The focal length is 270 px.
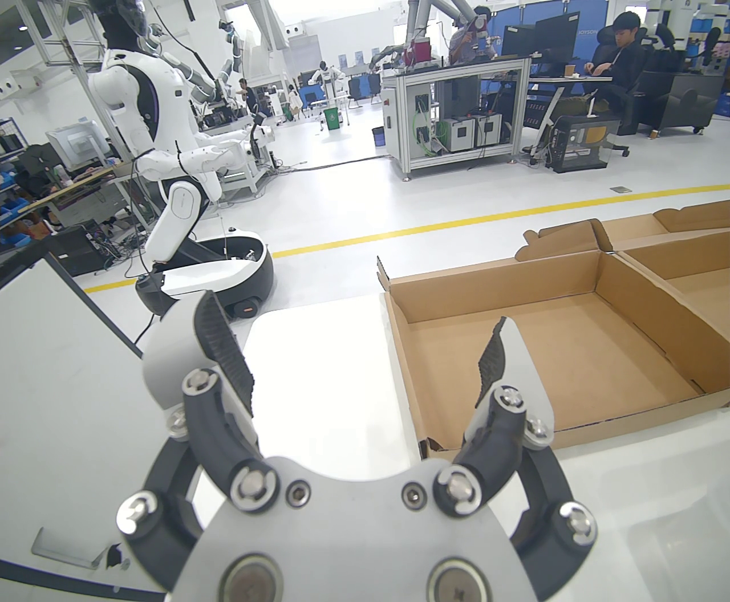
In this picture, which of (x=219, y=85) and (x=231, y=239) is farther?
(x=219, y=85)

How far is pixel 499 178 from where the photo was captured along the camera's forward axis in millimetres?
2465

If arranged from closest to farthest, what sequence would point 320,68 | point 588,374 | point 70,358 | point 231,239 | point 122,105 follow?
point 588,374
point 70,358
point 122,105
point 231,239
point 320,68

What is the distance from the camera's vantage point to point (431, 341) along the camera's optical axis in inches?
15.05

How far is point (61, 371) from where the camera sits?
38.3 cm

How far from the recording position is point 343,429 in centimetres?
31.9

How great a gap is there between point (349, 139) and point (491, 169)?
269.9 cm

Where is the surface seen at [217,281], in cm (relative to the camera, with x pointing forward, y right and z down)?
(137.0, -69.0, -11.3)

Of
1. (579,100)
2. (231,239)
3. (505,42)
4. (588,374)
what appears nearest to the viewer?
(588,374)

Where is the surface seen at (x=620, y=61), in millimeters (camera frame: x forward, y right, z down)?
(2107, 2399, -2182)

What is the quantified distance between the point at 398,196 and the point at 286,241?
112.9cm

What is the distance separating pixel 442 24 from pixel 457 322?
170.90 inches

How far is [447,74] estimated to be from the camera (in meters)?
2.29

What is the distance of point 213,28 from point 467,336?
5.44 metres

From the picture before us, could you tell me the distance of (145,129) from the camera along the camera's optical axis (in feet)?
3.24

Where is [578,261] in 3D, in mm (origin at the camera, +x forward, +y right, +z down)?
(377, 322, -61)

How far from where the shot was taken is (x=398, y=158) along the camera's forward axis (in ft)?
9.12

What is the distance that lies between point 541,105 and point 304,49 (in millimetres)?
4954

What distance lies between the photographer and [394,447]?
0.968 feet

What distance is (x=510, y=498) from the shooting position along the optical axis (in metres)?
0.23

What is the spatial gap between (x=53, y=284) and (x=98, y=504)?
1.158ft

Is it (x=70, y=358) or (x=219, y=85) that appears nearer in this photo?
(x=70, y=358)

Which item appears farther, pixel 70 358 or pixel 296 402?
pixel 70 358
